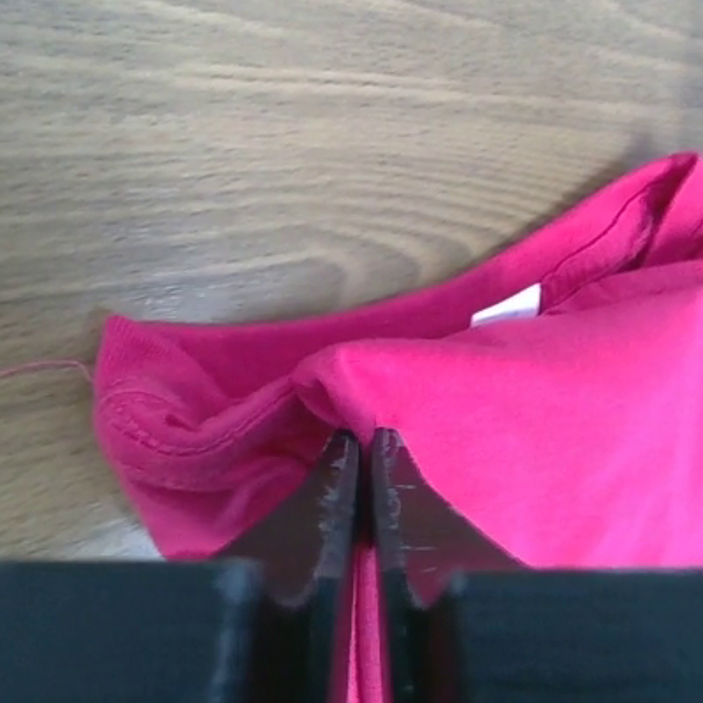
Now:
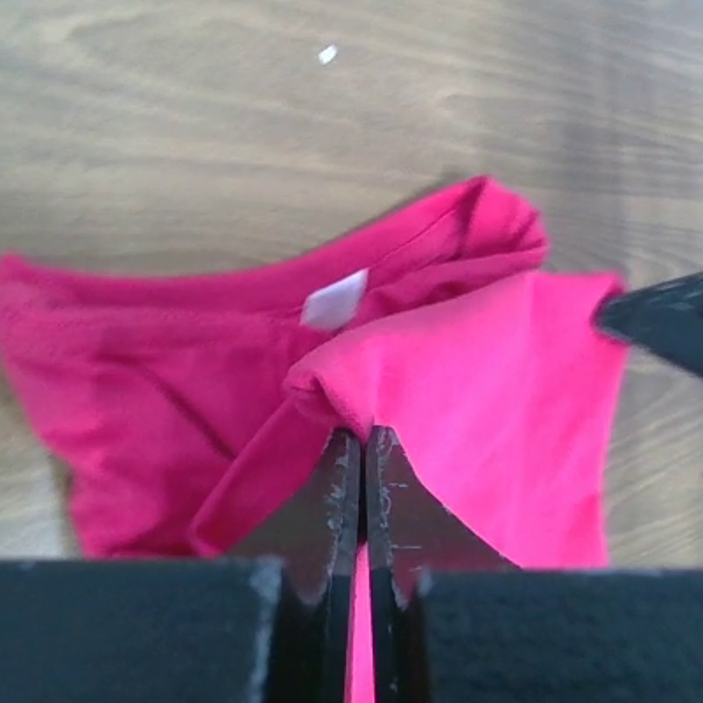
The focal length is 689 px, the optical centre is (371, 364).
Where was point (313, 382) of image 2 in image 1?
moved
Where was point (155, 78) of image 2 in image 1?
out of view
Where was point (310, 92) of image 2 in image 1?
out of view
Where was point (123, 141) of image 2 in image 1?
[170, 71]
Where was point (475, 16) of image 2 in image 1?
out of view
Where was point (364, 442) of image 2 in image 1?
on the gripper
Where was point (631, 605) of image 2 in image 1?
on the gripper
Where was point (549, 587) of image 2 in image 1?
on the gripper
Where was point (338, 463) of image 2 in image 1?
on the gripper
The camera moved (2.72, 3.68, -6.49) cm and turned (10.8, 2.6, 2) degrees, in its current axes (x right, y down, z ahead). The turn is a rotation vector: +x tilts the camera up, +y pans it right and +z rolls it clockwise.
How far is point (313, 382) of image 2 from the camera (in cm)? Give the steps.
Same point in image 1: it moved, so can't triangulate
Estimated depth ≈ 14.3 cm
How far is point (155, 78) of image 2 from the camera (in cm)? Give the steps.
Same point in image 1: out of view, so can't triangulate
Estimated depth ≈ 21.1 cm
